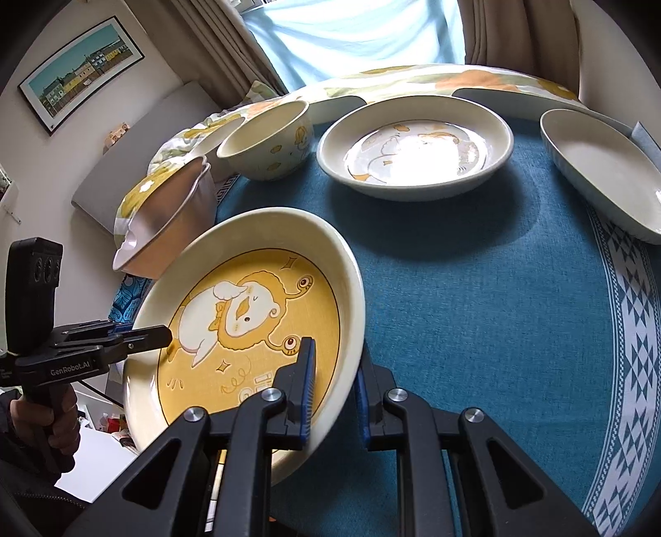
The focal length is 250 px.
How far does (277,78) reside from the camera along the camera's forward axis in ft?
3.300

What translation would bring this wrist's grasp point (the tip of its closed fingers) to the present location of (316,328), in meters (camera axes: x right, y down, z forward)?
(-0.009, -0.014, -0.006)

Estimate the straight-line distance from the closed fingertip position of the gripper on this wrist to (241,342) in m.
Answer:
0.054

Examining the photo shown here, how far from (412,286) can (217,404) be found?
4.97 inches

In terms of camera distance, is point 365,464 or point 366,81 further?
point 366,81

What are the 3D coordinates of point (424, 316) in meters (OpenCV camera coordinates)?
(0.045, 0.017, 0.116)

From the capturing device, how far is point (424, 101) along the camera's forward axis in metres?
0.181

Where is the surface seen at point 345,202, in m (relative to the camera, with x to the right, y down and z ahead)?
(0.010, -0.056, 0.174)

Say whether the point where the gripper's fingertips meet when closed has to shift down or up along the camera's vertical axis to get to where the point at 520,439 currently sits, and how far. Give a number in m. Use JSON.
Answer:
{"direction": "down", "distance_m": 0.030}

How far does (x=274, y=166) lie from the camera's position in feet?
0.654

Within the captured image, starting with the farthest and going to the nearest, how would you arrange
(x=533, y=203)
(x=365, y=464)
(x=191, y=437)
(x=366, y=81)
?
(x=366, y=81)
(x=533, y=203)
(x=365, y=464)
(x=191, y=437)

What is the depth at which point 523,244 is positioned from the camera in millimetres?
111

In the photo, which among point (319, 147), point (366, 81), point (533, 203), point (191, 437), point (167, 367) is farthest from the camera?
point (366, 81)

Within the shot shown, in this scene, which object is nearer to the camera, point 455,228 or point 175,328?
point 455,228

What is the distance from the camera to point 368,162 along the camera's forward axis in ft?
0.598

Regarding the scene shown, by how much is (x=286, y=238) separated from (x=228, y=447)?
0.384ft

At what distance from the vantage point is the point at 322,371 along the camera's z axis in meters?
0.112

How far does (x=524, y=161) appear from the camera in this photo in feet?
0.439

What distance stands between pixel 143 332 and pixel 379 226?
0.573 feet

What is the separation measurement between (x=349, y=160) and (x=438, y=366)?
0.538ft

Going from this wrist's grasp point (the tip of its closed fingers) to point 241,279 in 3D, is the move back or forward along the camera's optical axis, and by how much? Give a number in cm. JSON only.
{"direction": "forward", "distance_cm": 2.9}

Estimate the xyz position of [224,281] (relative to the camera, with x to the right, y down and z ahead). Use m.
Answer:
(-0.073, 0.000, 0.163)

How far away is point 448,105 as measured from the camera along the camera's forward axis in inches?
6.71

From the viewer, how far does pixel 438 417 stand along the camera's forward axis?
0.219 ft

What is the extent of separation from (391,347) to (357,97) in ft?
0.803

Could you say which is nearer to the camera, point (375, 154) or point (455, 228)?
point (455, 228)

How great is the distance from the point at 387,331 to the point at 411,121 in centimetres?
19.6
